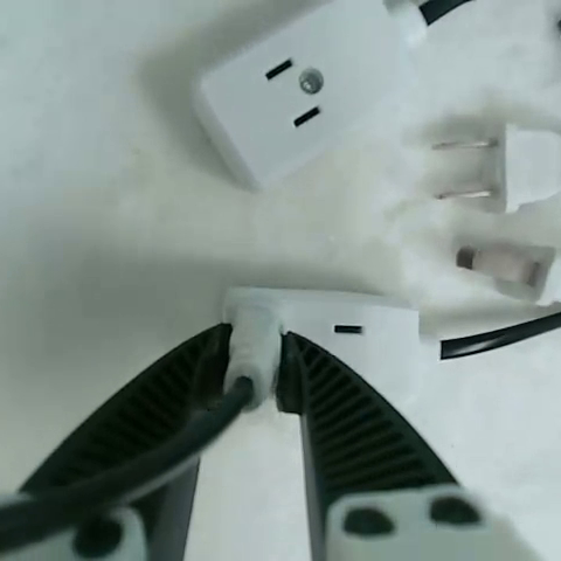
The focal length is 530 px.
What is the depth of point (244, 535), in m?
0.149
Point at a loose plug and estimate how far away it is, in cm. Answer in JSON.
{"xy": [551, 164], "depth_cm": 12.9}
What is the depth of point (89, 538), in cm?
7.3
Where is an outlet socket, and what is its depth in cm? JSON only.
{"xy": [298, 87], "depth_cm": 12.0}
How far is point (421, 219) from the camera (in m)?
0.137
